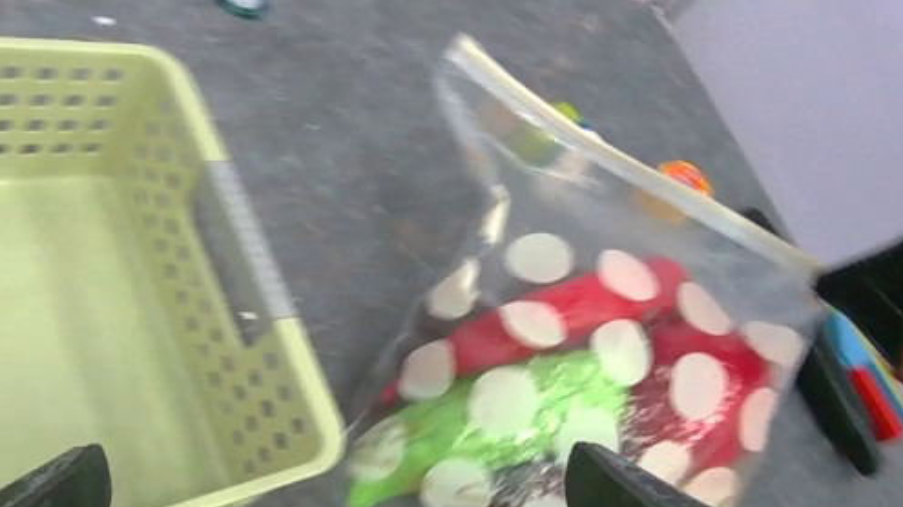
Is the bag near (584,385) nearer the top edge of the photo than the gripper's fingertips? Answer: yes
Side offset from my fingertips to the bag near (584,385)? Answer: right 103 mm
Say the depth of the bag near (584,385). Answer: around 334 mm
